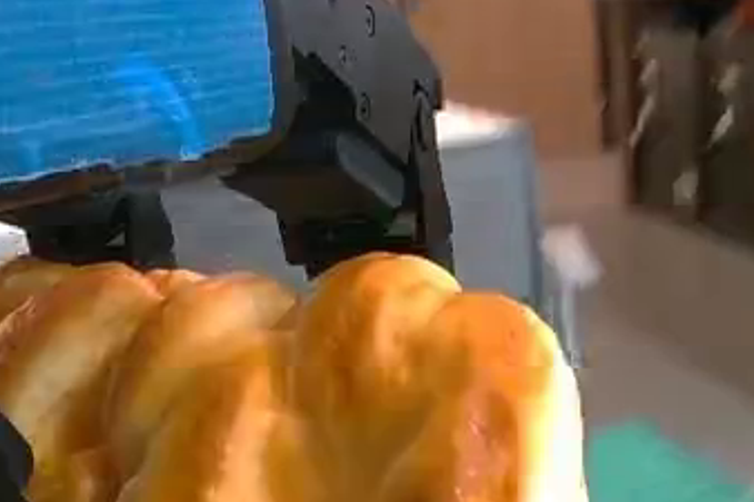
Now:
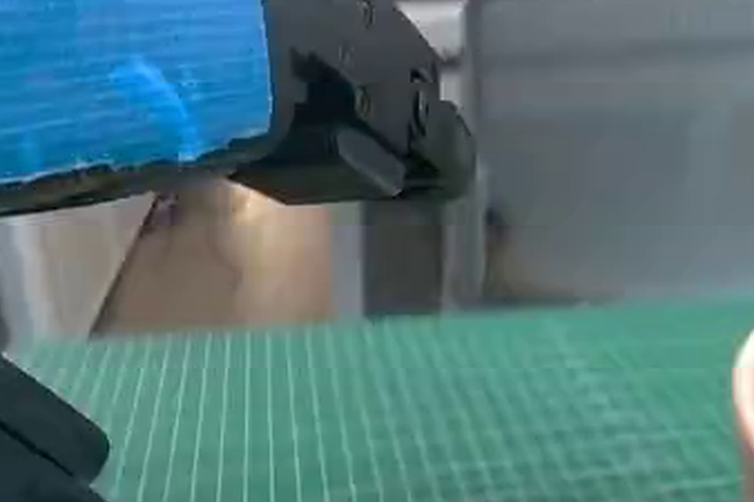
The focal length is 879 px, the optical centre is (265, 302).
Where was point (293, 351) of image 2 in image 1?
out of view
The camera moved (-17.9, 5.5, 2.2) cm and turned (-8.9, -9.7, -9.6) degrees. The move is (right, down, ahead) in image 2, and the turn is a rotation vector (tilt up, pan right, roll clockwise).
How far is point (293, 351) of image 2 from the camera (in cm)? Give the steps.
Same point in image 1: out of view, so can't triangulate
Depth by eye ≈ 40.6 cm
